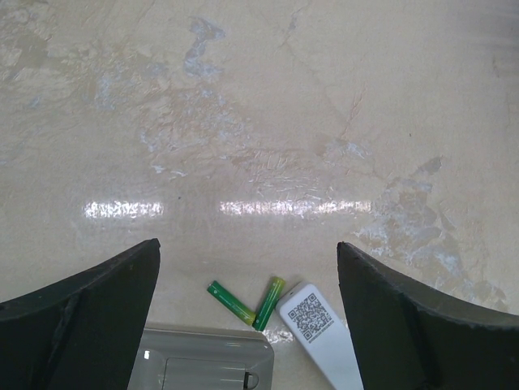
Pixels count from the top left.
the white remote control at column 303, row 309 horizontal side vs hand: Right.
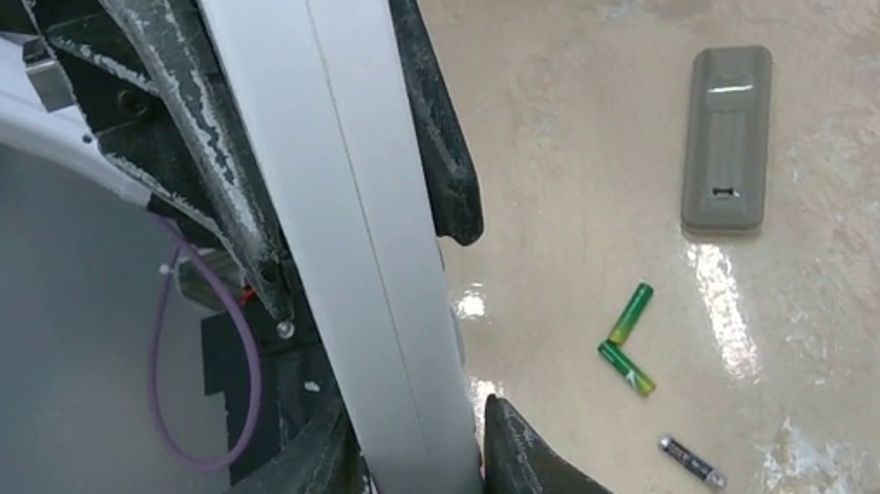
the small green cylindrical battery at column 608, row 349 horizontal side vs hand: Right.
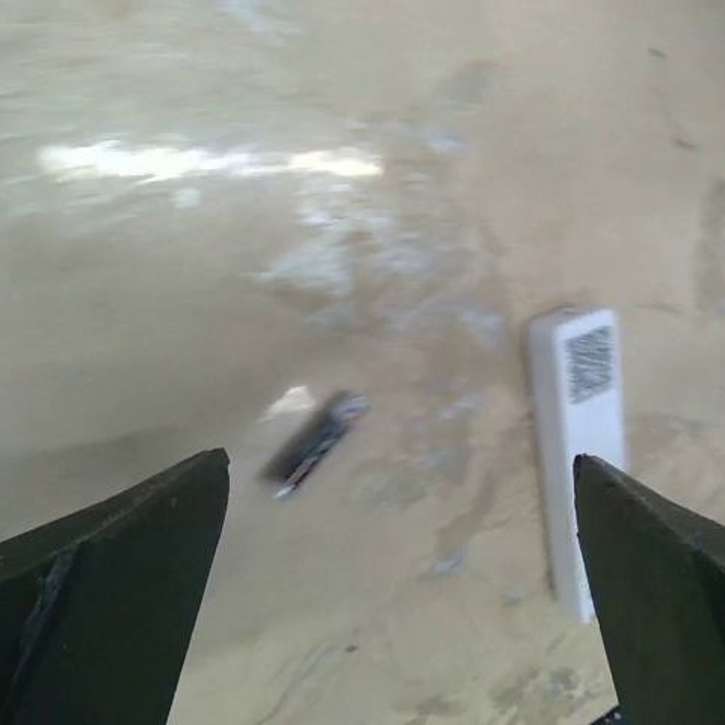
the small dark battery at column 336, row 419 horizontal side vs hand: Left.
